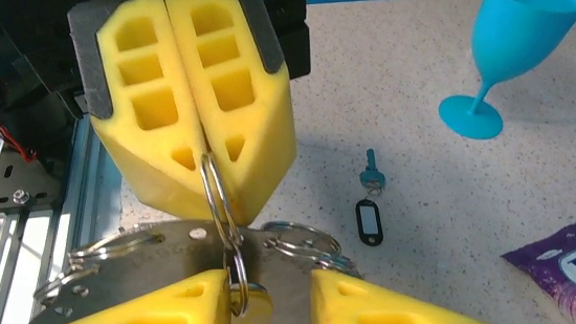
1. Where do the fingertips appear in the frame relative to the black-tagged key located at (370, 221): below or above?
Below.
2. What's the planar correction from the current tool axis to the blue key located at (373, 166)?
Right by 113 millimeters, down by 147 millimeters.
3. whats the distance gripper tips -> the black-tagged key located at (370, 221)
315 millimeters.
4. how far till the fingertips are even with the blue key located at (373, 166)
311 millimeters.
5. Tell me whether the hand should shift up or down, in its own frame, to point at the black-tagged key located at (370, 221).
Down.
